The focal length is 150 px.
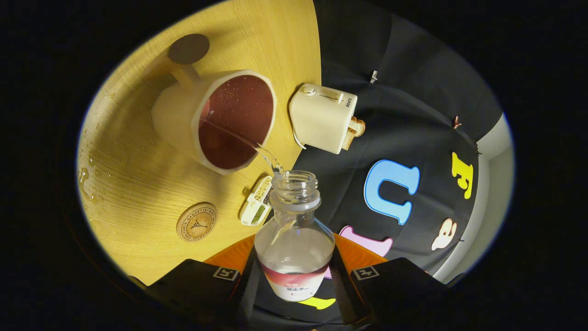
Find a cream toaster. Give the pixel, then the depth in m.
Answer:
[321, 117], 0.307 m

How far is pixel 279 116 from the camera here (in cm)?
33.3

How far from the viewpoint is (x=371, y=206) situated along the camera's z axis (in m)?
0.585

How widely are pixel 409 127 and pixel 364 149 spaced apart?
366 mm

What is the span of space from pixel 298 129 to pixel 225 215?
1.008 feet

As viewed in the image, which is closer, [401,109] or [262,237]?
[262,237]

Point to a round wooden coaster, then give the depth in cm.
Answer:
(196,222), 20.1 cm

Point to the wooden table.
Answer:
(133, 184)

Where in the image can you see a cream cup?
(216, 119)

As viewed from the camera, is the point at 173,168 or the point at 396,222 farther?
the point at 396,222

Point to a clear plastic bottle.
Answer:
[294,230]

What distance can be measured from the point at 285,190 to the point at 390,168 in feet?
2.259

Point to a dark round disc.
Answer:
(188,48)

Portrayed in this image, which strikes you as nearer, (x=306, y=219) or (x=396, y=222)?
(x=306, y=219)

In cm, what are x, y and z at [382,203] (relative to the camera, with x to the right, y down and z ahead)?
(37.4, 16.5, 58.2)

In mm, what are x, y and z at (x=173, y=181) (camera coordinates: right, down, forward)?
(-152, 14, 138)

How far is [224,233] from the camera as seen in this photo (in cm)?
31.7

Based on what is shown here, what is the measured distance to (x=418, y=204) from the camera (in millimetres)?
559

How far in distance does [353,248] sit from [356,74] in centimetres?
98.3

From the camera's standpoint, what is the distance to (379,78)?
63.9 cm

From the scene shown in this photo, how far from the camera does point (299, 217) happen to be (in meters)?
0.090

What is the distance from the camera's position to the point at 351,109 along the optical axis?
0.289m

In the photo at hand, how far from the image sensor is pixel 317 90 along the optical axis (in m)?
0.306
